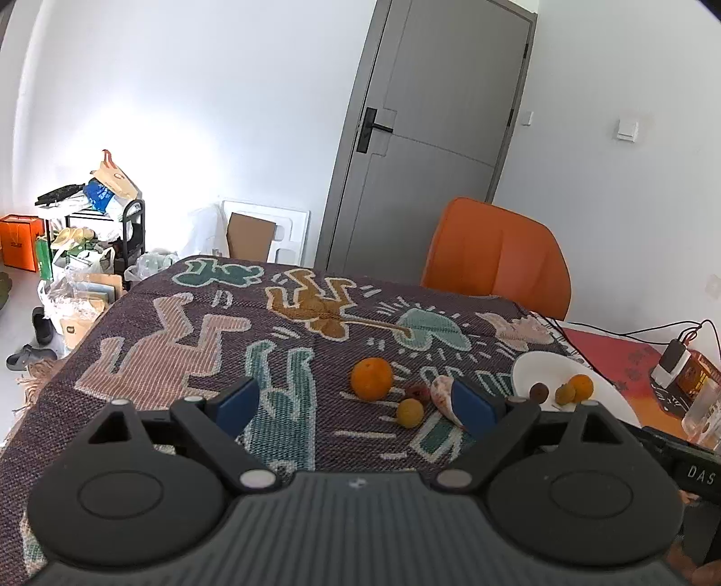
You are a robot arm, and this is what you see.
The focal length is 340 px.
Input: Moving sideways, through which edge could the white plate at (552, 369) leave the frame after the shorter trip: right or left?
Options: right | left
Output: right
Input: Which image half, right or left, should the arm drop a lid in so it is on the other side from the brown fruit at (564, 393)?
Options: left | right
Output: left
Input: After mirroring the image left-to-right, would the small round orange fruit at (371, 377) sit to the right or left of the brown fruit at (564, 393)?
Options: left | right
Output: right
